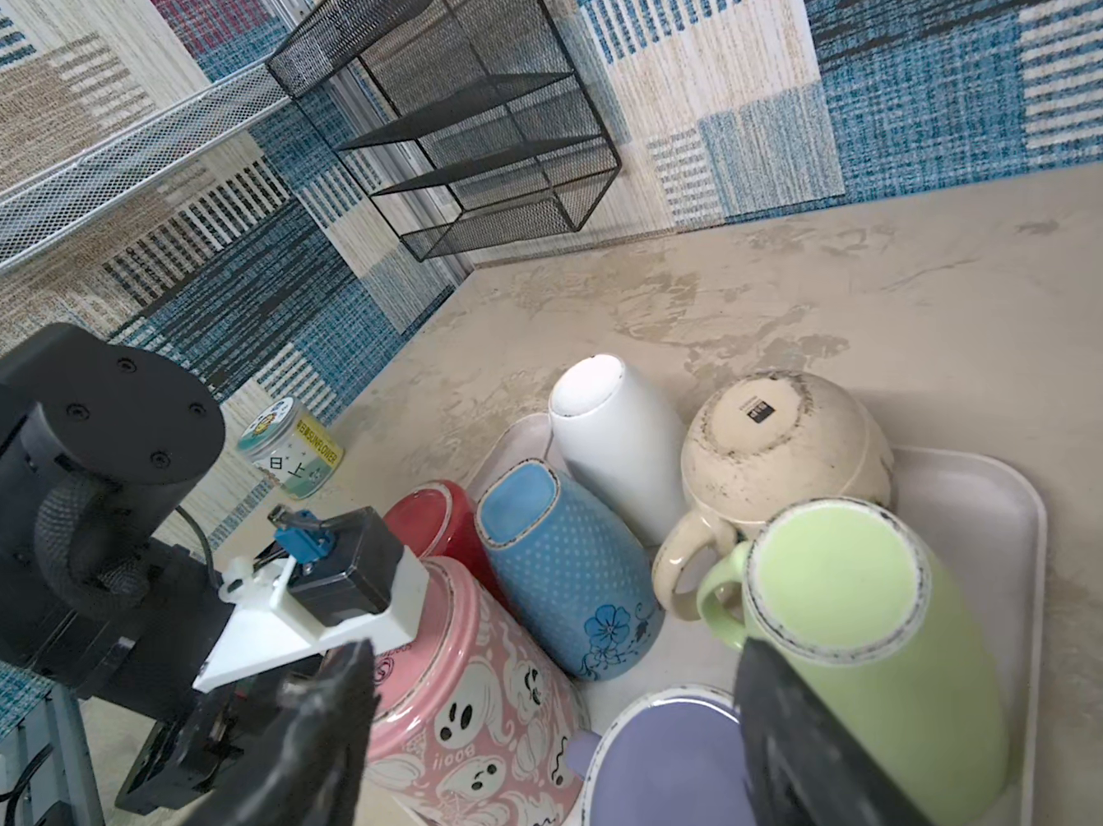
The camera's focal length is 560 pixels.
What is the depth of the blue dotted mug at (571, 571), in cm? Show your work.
Actual span ≈ 12.0 cm
Edges: (494, 483), (643, 653)
Apparent span = √((643 - 494)² + (653 - 483)²) = 226 px
Distance = focal length · actual span / apparent span = 560 · 12.0 / 226 = 29.7 cm
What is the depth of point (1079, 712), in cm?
21.2
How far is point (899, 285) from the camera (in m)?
0.42
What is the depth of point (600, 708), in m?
0.30
